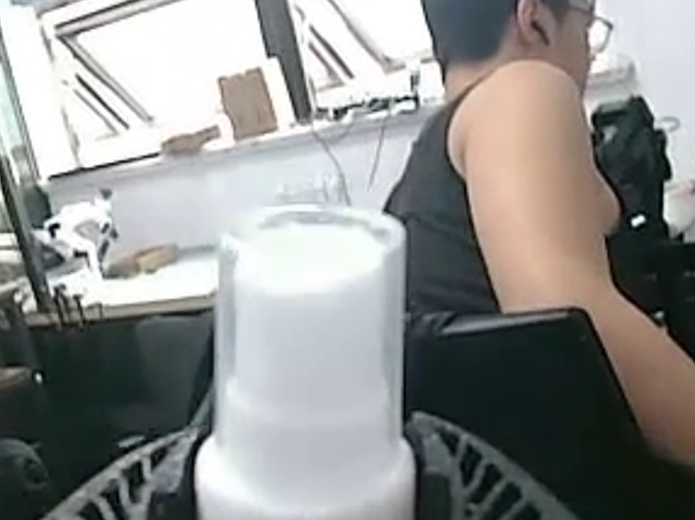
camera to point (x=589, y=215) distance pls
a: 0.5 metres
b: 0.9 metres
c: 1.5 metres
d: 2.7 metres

b: 0.9 metres

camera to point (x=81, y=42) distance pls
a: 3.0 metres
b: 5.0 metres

a: 3.0 metres

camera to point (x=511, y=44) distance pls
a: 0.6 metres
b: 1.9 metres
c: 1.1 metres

c: 1.1 metres

